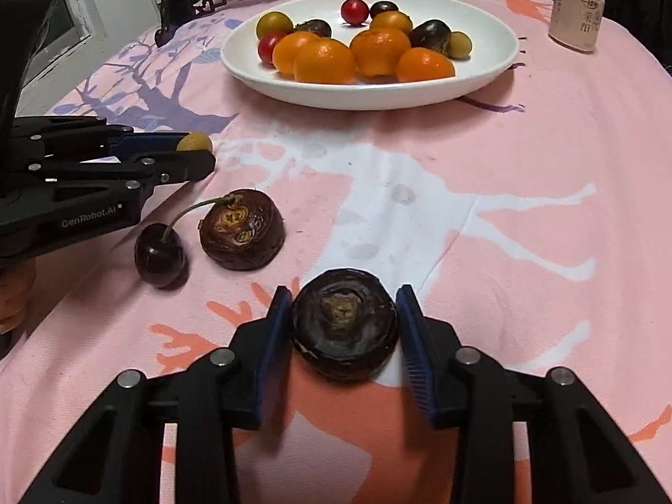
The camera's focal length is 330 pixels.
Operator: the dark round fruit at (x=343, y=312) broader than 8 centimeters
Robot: no
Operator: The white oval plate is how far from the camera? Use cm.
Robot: 23.3
